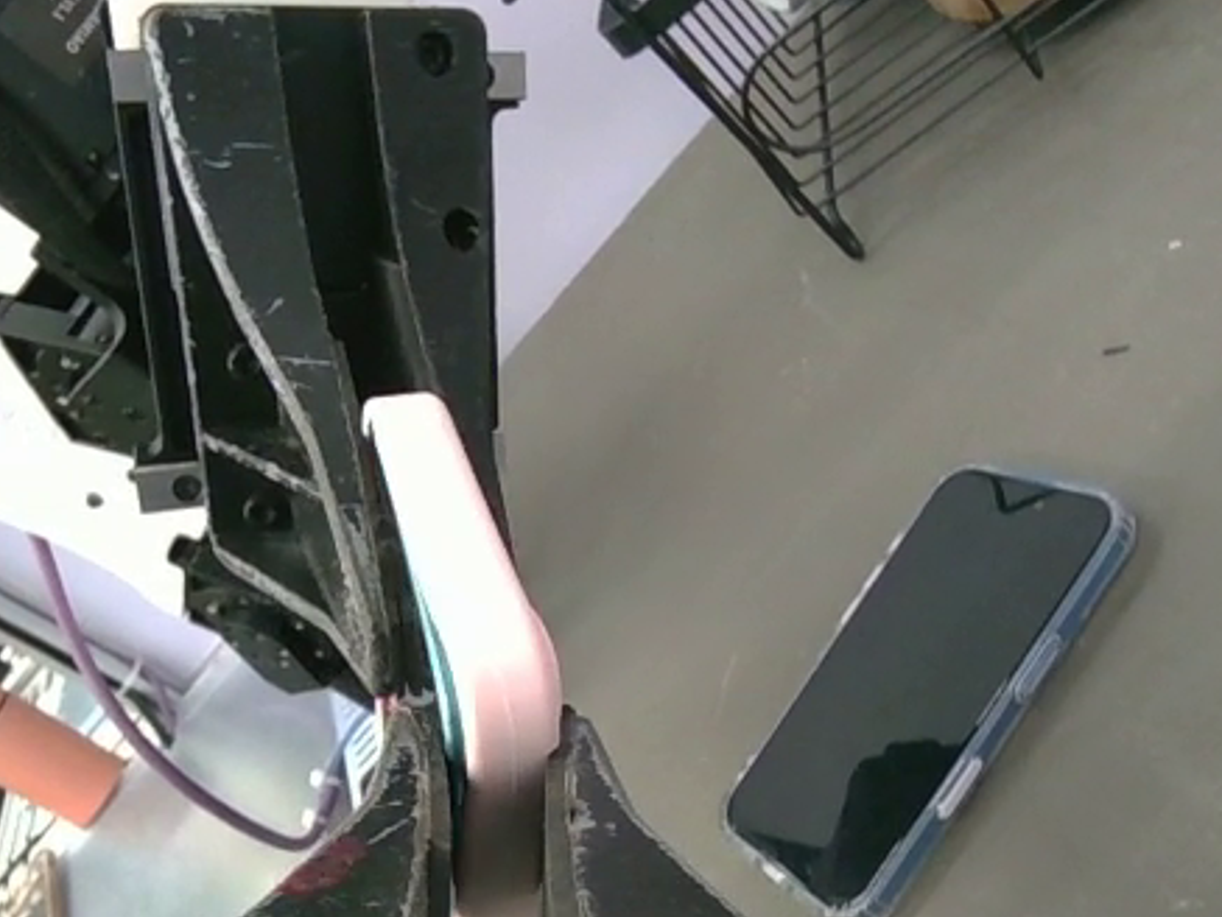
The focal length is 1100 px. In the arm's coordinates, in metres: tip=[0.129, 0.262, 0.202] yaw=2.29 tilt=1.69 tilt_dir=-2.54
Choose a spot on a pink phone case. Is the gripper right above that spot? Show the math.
Pink phone case: pixel (496, 644)
Spot straight below the gripper: (514, 739)
Gap right in the picture ≈ 0.019 m
Gap up in the picture ≈ -0.011 m, ignoring height (the point only appears above the landing spot because of the viewpoint)
Picture right, in the arm's axes = (cos(yaw), sin(yaw)) = (cos(2.29), sin(2.29)) = (-0.659, 0.752)
Picture up, in the arm's axes = (-sin(yaw), cos(yaw)) = (-0.752, -0.659)
Move = gap right × picture right + gap up × picture up = 0.019 × (-0.659, 0.752) + (-0.011) × (-0.752, -0.659) = (-0.004, 0.022) m
Target = tip + move = (0.129, 0.262) + (-0.004, 0.022) = (0.125, 0.284) m
Length of the move = √((-0.004)² + 0.022²) = 0.022 m
Lined up (within 0.02 m)? 0.022 ≥ 0.02, so no
